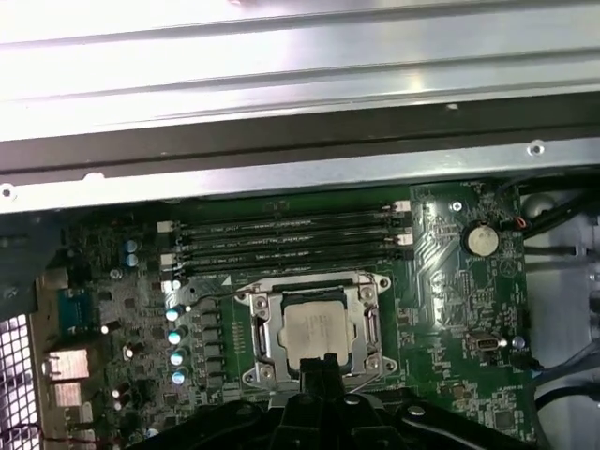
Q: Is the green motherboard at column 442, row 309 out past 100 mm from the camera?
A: yes
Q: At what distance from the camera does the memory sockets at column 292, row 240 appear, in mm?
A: roughly 243 mm
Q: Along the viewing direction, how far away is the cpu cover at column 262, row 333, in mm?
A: roughly 242 mm
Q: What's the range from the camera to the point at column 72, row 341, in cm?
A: roughly 22.7 cm
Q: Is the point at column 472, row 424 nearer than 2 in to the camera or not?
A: no
